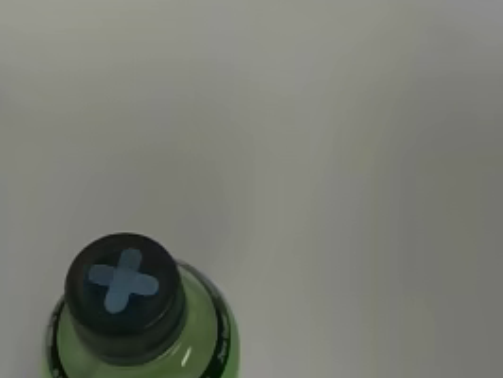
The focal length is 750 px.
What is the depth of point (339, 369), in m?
0.39
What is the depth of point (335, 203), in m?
0.44
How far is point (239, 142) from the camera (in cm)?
46.2
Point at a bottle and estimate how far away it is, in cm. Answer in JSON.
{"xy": [142, 356], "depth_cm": 19.7}
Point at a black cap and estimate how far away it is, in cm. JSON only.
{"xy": [121, 297], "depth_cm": 18.8}
